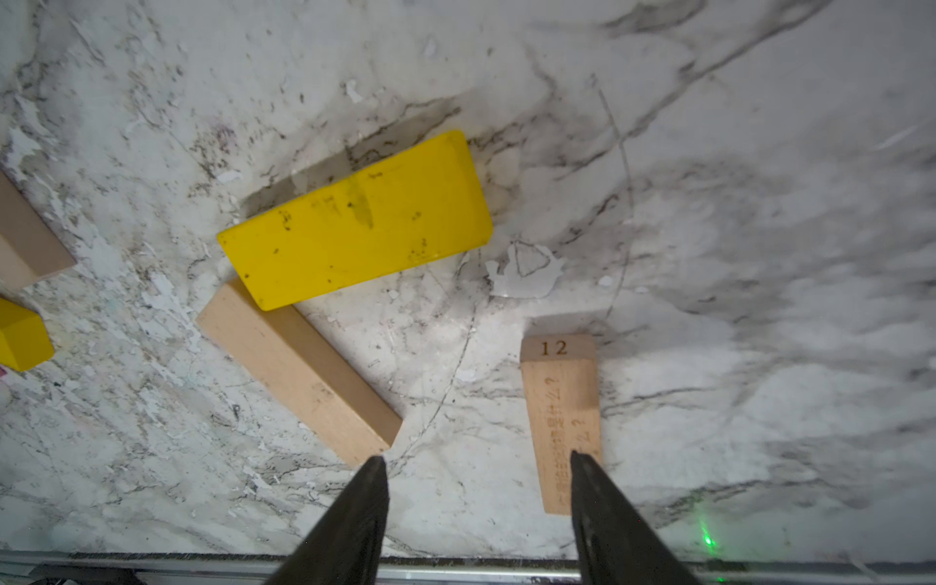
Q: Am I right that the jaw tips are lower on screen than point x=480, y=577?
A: No.
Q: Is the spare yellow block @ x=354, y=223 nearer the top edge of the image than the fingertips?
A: Yes.
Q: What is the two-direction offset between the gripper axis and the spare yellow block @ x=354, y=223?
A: Move the gripper 3.6 cm to the left and 6.1 cm up.
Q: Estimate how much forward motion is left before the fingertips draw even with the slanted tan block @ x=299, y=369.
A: 4.2 cm more.
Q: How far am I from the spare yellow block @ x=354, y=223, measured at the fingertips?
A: 7.8 cm away.
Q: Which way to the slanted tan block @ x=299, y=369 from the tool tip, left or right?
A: Left for the slanted tan block @ x=299, y=369.
